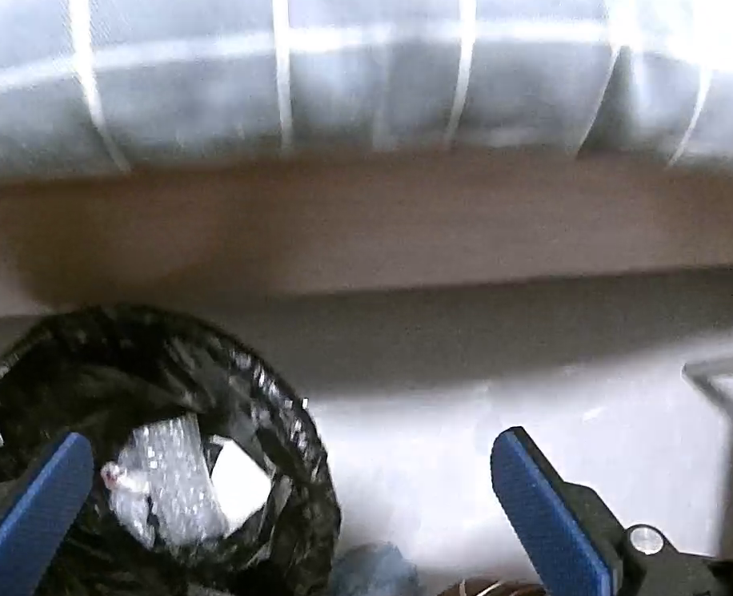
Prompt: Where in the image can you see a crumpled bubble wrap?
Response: (168, 486)

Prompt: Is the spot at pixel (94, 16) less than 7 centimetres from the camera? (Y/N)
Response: N

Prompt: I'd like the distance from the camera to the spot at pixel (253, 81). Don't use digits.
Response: eleven centimetres

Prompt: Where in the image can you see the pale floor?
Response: (444, 418)

